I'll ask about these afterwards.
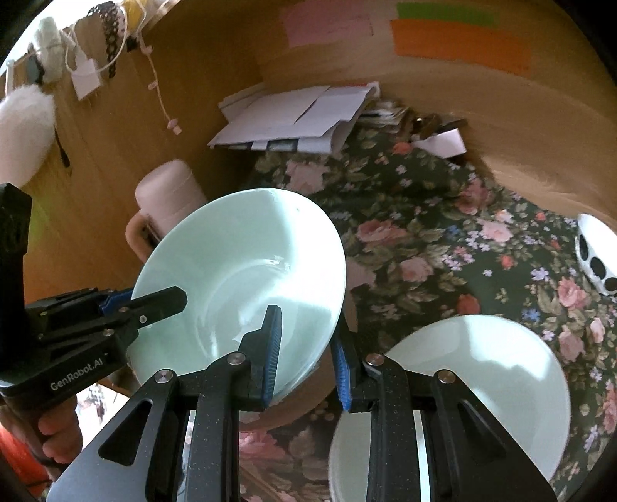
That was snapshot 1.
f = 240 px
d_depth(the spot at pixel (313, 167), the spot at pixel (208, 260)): 10.9 cm
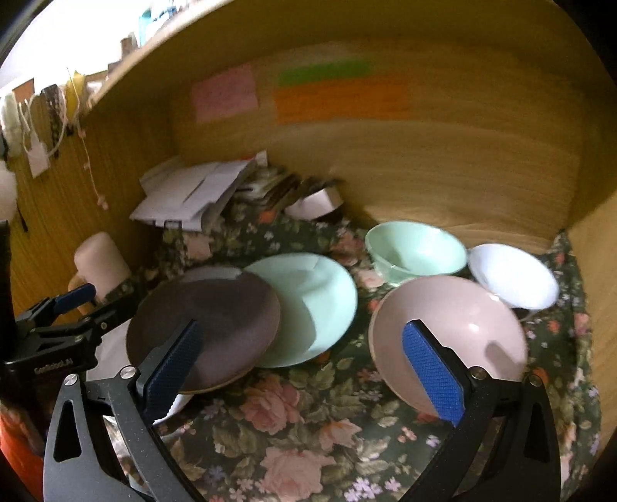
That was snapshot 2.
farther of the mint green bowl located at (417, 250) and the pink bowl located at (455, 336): The mint green bowl
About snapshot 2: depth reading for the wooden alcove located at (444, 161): 28.2 cm
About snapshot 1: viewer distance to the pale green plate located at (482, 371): 13.3 cm
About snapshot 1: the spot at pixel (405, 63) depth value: 23.4 cm
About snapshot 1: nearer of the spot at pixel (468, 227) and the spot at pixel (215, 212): The spot at pixel (215, 212)
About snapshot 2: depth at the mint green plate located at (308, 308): 29.1 cm
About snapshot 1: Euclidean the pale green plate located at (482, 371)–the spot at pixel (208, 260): 23.9 cm
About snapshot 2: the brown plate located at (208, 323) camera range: 27.5 cm
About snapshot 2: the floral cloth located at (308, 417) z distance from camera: 18.2 cm
